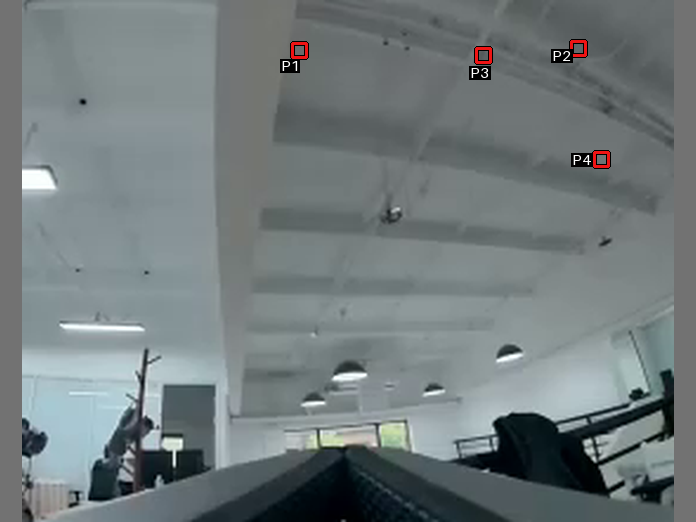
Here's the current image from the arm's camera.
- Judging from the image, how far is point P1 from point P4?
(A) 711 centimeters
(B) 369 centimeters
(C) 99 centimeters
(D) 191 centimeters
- B
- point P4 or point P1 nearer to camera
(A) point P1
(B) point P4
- A
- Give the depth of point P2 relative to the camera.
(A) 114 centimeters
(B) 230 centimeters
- B
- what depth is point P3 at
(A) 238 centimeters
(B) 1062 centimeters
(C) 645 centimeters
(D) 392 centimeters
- A
